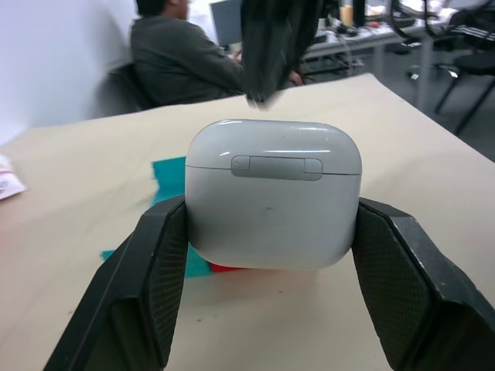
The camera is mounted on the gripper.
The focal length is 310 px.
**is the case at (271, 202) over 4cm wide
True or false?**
True

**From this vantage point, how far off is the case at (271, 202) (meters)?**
0.087m

